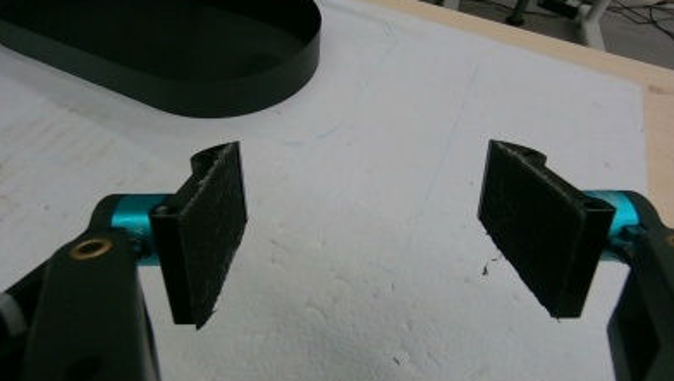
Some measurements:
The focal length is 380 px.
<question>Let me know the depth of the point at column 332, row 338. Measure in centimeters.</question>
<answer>16.7 centimeters</answer>
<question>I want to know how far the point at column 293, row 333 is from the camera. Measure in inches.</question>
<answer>6.6 inches</answer>
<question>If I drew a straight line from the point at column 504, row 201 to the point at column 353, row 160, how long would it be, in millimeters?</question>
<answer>140 millimeters</answer>
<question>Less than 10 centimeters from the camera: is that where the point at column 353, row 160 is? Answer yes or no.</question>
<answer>no</answer>
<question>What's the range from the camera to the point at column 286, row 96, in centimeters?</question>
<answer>26.3 centimeters</answer>
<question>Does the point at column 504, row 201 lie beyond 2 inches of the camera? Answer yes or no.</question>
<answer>yes</answer>
